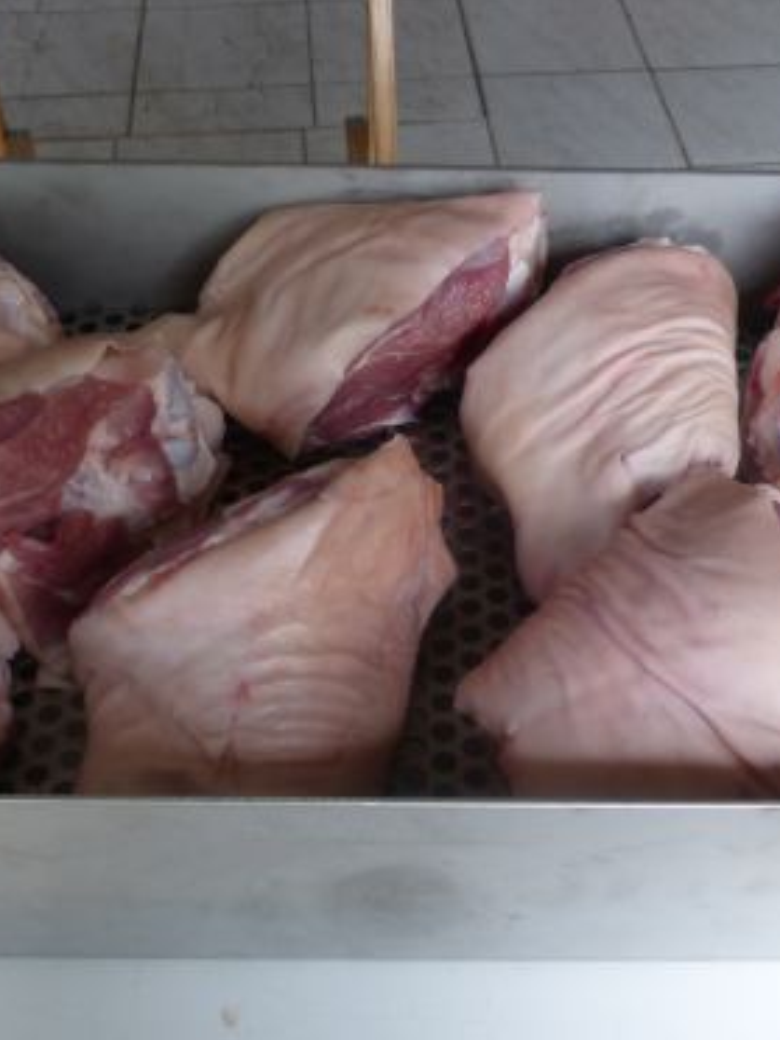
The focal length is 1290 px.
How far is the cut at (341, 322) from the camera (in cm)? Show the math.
Edge pixels: (196, 299), (528, 299)
Physical span ≈ 18.5 cm
Span in pixels = 528 - 196 = 332 px
Depth = focal length × physical span / span in pixels = 1290 × 18.5 / 332 = 71.9 cm
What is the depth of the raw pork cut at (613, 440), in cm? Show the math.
Edge pixels: (473, 459), (735, 286)
Physical span ≈ 14.6 cm
Span in pixels = √((735 - 473)² + (459 - 286)²) = 314 px
Depth = focal length × physical span / span in pixels = 1290 × 14.6 / 314 = 60.0 cm
